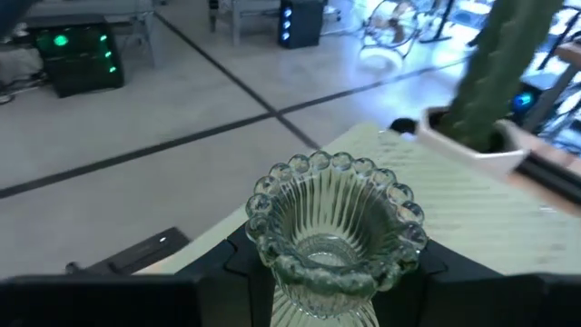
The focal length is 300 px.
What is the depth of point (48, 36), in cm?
208.6
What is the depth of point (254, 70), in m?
2.93
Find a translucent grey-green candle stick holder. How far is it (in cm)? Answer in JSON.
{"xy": [336, 226], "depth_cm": 10.0}
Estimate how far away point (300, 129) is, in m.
2.19
